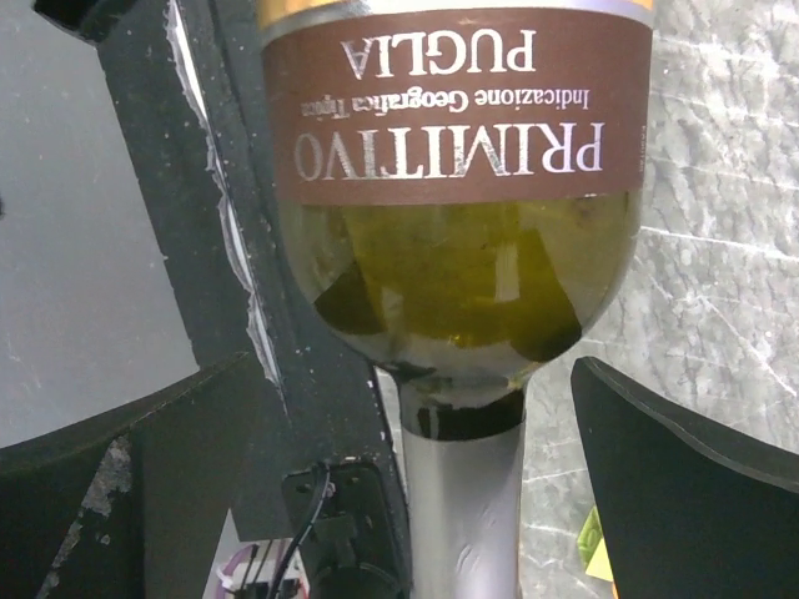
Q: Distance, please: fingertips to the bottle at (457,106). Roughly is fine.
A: I estimate 9 centimetres.
